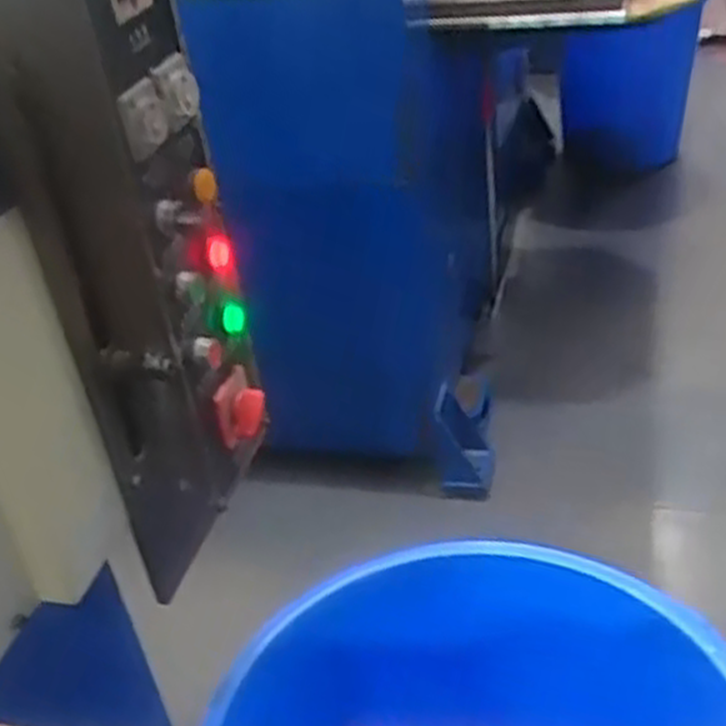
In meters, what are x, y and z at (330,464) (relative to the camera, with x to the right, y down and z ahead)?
(-0.068, 0.211, 1.964)

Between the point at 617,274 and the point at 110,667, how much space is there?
1997mm

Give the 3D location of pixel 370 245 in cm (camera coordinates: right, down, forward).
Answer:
(1.6, -24.4, 196.4)

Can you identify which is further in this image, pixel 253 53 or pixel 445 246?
pixel 445 246

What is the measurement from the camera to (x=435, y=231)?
2036 mm

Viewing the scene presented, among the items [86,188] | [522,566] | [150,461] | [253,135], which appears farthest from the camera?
[253,135]

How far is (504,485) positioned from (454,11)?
38.10 inches

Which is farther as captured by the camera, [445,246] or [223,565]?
[445,246]

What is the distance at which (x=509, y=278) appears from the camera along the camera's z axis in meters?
2.451

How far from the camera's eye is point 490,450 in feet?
6.364

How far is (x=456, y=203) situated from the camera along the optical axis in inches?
84.27

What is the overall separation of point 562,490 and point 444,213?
0.649m

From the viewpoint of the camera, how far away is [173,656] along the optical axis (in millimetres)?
1828

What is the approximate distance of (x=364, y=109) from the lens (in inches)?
65.79

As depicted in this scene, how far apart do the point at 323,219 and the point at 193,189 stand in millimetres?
1132

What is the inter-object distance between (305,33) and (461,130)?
2.693 feet

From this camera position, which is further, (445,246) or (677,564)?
(445,246)

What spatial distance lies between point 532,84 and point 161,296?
230.9 cm

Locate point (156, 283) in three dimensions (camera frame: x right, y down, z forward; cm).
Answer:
(-16.1, -6.2, 73.8)

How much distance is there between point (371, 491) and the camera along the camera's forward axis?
6.308 feet

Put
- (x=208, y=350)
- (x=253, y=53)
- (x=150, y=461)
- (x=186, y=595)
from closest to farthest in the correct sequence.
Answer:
(x=150, y=461), (x=208, y=350), (x=253, y=53), (x=186, y=595)

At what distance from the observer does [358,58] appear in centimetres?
156.7

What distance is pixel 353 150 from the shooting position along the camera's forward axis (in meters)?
1.746
